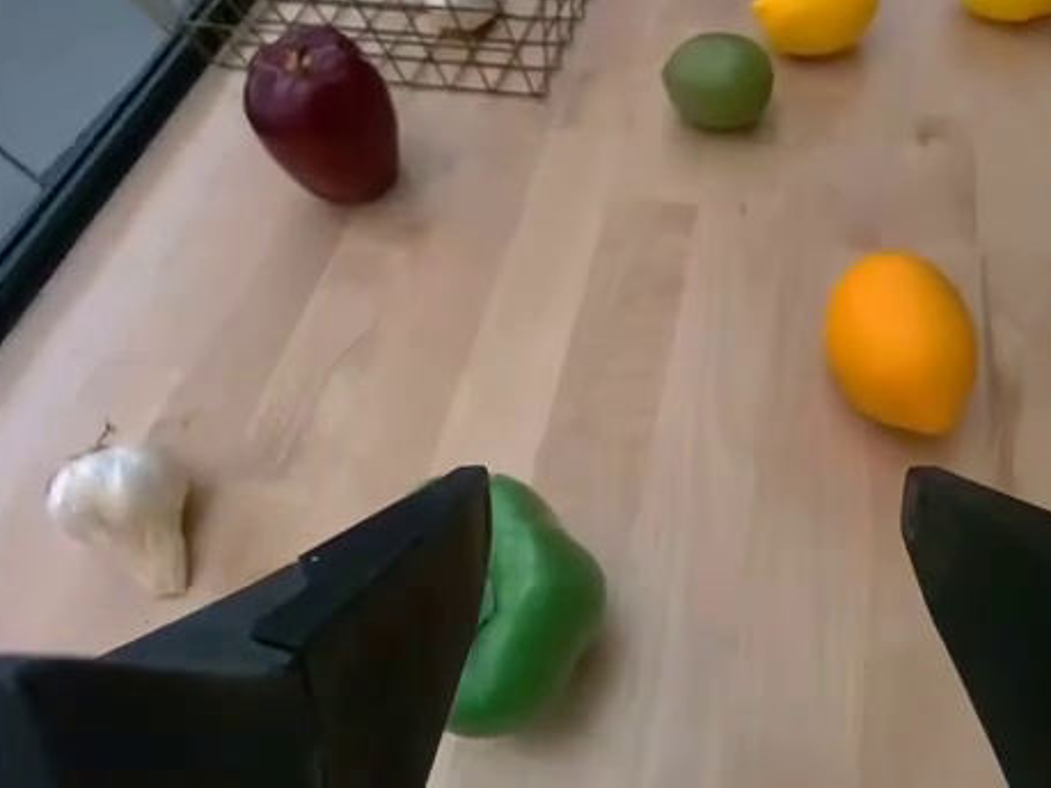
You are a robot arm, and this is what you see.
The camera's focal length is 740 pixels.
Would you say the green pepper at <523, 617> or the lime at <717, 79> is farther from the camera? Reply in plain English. Of the green pepper at <523, 617> and the lime at <717, 79>, the more remote from the camera is the lime.
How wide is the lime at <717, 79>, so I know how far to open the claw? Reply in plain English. The real width of the lime at <717, 79> is roughly 5.7 cm.
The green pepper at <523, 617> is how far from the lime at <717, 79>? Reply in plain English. The distance of the lime at <717, 79> from the green pepper at <523, 617> is about 29.6 cm.
